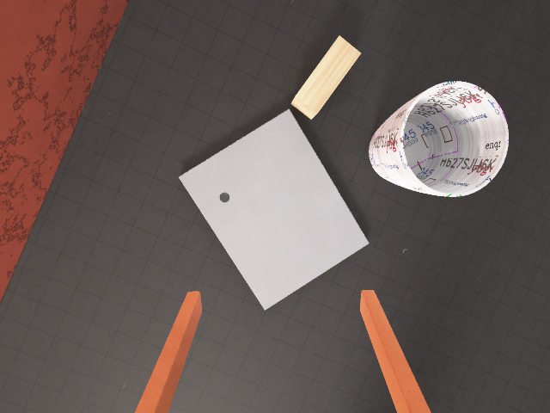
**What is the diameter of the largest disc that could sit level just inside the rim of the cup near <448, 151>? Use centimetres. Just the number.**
6.7

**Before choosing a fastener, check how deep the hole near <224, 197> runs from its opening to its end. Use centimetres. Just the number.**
0.5

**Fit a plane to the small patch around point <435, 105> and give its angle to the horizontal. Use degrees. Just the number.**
83

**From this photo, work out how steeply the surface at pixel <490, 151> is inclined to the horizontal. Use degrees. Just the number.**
87

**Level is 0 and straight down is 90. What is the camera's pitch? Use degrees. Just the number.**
84

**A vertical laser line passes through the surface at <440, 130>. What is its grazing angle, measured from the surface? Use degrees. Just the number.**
9

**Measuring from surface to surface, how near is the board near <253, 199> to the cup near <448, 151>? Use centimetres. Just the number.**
3.5

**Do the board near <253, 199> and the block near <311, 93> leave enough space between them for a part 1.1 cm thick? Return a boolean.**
False

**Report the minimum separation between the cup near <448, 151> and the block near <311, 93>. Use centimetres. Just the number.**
4.5

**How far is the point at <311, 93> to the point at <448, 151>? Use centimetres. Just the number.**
11.7

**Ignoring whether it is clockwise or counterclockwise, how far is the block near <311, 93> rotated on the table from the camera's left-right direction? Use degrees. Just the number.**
54

